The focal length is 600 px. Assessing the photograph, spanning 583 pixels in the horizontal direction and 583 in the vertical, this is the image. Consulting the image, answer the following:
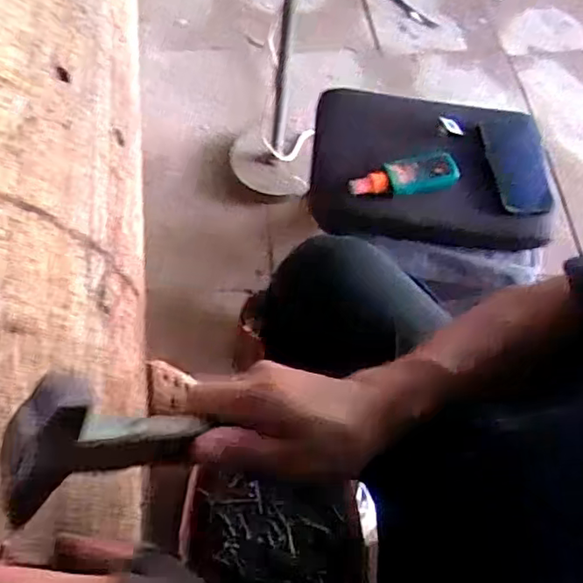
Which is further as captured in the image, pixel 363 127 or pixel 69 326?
pixel 363 127

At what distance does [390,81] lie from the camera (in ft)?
4.57

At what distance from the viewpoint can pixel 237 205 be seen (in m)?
1.15

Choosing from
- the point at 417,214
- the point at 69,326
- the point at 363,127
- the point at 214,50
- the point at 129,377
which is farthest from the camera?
the point at 214,50

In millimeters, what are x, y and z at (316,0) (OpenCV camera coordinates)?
(57, -661, 1372)

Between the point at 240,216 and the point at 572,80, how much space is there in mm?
780

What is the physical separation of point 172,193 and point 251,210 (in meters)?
0.15

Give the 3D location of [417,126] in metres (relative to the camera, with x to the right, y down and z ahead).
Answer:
(0.198, -0.258, 0.946)

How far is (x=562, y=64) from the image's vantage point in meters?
1.35

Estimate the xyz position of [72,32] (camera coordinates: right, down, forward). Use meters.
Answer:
(-0.198, -0.234, 0.547)

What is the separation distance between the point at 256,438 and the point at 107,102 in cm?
38.0

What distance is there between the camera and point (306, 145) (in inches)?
46.06

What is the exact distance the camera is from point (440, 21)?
141.1 cm

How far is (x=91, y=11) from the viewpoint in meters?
0.59

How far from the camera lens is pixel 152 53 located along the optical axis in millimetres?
1255

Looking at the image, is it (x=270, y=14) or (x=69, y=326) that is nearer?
(x=69, y=326)

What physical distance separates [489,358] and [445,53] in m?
1.15

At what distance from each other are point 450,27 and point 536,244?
2.530 ft

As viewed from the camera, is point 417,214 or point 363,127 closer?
point 417,214

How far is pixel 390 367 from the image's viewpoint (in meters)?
0.43

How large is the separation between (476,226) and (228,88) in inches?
29.30

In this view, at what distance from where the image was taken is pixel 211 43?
4.400ft

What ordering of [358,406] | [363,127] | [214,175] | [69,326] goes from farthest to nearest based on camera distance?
[214,175], [363,127], [69,326], [358,406]
